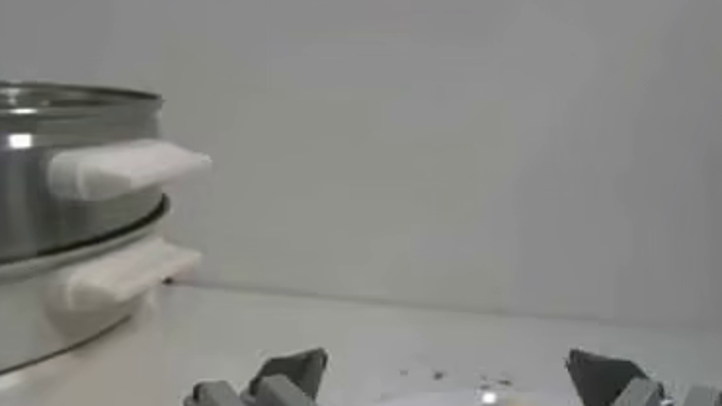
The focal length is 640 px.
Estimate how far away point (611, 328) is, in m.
0.650
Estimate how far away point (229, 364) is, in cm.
52.3
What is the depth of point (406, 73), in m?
0.629
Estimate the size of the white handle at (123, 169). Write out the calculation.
Physical size ≈ 9.2 cm
Edge pixels: (49, 180), (208, 158)
Size in pixels = sqrt((208 - 49)^2 + (180 - 158)^2) = 161 px
